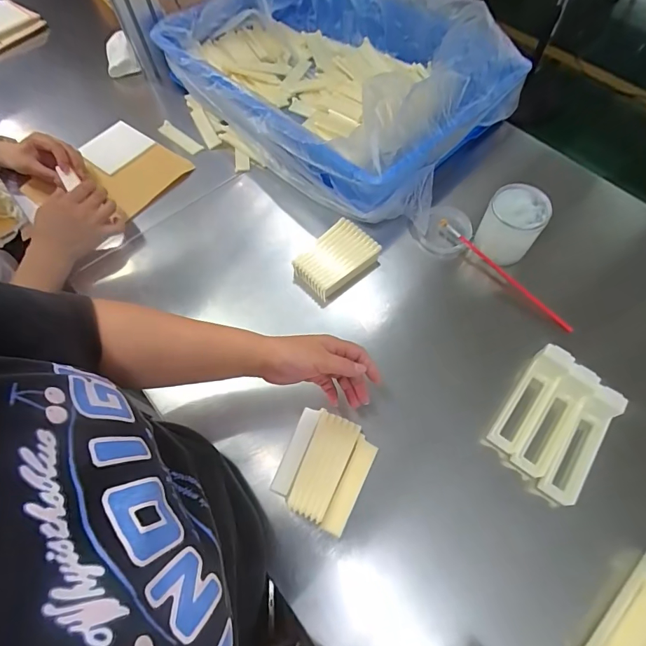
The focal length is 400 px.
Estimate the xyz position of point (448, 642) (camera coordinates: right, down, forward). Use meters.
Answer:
(0.260, 0.659, 0.831)

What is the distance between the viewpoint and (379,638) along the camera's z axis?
0.854m

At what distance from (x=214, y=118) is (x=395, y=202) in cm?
42.4

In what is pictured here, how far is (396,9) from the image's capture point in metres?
0.805

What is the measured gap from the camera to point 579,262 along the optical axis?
202.9cm

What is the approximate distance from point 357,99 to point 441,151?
0.188 meters

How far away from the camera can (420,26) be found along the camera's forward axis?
0.786 m

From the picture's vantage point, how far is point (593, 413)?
19.58 inches

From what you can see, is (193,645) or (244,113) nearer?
(193,645)

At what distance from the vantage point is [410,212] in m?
0.653

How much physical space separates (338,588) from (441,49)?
1.139m

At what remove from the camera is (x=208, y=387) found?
63.2cm

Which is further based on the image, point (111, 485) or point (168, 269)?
point (168, 269)

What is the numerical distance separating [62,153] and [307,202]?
426 millimetres

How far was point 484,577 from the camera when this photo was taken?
2.916 feet

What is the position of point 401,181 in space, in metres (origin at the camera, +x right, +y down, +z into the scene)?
(0.121, -0.219, 0.617)

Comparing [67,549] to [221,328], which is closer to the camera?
[67,549]

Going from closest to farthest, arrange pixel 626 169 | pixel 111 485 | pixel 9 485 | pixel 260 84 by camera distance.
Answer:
1. pixel 9 485
2. pixel 111 485
3. pixel 260 84
4. pixel 626 169

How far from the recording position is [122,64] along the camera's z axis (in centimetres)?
90.4

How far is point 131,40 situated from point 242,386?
31.73 inches

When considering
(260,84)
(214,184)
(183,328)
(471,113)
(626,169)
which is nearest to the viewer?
(183,328)

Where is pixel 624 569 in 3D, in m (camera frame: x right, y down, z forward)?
(0.339, 0.276, 0.450)

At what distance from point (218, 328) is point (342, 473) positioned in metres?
0.228
